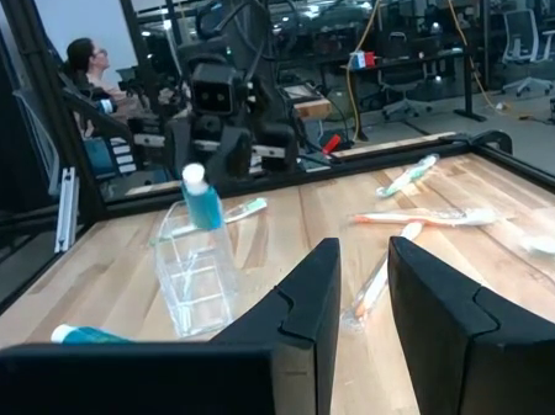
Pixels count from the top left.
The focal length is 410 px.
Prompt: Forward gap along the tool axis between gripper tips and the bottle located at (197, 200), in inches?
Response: approximately 9.6 inches

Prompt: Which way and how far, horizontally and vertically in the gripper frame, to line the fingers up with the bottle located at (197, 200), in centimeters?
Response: 13.5 centimeters to the left and 8.0 centimeters down

